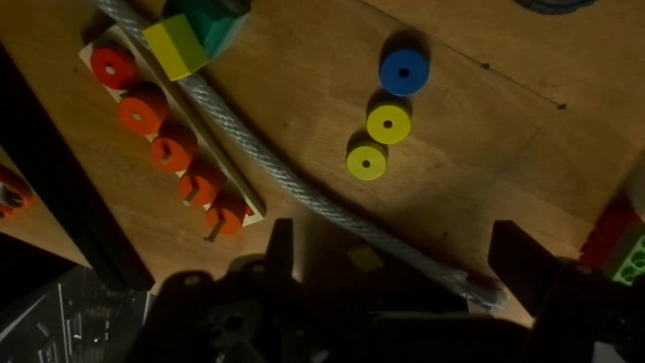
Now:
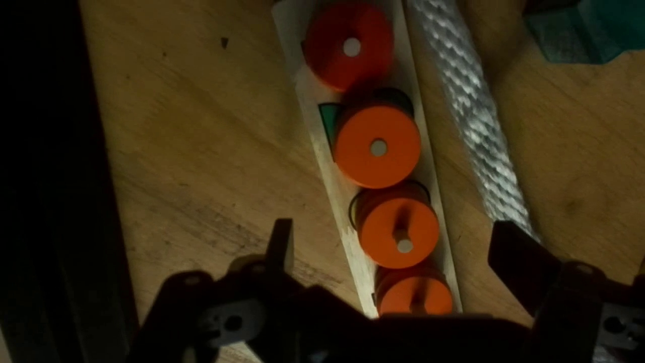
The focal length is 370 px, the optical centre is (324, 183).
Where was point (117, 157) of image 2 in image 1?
[61, 130]
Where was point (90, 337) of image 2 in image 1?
[85, 213]
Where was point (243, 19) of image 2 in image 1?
[77, 57]
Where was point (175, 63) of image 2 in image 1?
[62, 83]
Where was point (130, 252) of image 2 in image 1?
[87, 173]
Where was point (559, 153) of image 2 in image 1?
[260, 97]
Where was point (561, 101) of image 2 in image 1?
[246, 68]
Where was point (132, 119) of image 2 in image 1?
[58, 111]
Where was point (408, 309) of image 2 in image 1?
[194, 191]
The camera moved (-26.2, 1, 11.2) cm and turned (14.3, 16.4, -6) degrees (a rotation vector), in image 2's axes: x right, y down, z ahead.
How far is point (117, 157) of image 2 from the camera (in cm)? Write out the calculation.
In image 1: (61, 130)
Lens distortion: small
With the camera's turn undone = (61, 130) rotated by (-14.3, -16.4, 6) degrees = (-134, 180)
Shift in x = -134 - 117 = -251 px
Pixels from centre = -134 - 324 = -458 px
Depth = (focal length · move right - pixels from centre · move ahead) / shift = (370 · (-26.2) - (-458) · 11.2) / (-251) = (-9694 - (-5129.6)) / (-251) = -4564.4 / (-251) = 18.2 cm
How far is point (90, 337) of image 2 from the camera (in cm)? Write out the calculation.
In image 1: (85, 213)
Lens distortion: small
With the camera's turn undone = (85, 213) rotated by (-14.3, -16.4, 6) degrees = (-135, 293)
Shift in x = -135 - 90 = -225 px
Pixels from centre = -135 - 324 = -459 px
Depth = (focal length · move right - pixels from centre · move ahead) / shift = (370 · (-26.2) - (-459) · 11.2) / (-225) = (-9694 - (-5140.8)) / (-225) = -4553.2 / (-225) = 20.2 cm
